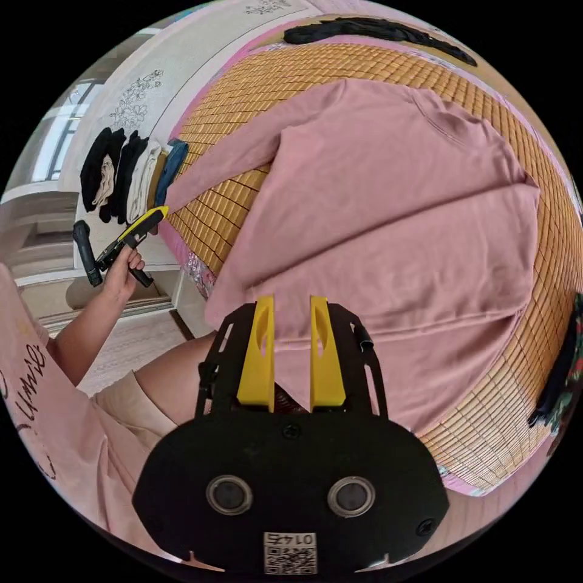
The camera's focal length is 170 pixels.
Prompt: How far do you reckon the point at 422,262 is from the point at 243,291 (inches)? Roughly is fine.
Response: 11in.

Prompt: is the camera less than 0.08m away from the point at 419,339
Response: No.

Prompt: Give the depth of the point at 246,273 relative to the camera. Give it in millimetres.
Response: 283mm.

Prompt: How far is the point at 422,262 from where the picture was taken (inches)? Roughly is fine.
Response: 7in.

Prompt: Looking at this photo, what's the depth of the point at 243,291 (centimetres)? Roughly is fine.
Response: 29cm.

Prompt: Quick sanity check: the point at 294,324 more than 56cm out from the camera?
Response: No.

